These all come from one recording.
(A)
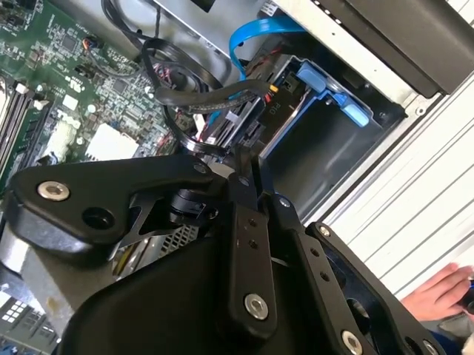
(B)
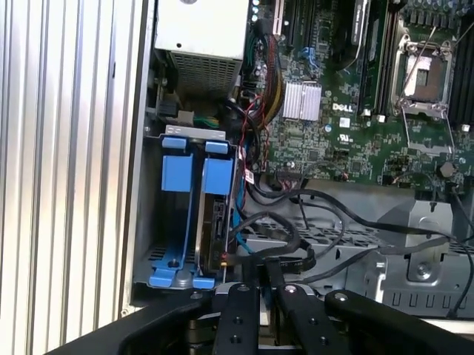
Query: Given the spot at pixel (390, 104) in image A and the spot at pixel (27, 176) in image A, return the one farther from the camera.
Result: the spot at pixel (390, 104) in image A
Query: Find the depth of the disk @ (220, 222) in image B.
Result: 9.0 inches
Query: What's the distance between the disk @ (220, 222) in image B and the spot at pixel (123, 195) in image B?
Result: 7.4 inches
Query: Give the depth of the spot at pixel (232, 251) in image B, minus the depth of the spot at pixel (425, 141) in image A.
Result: -2.5 inches
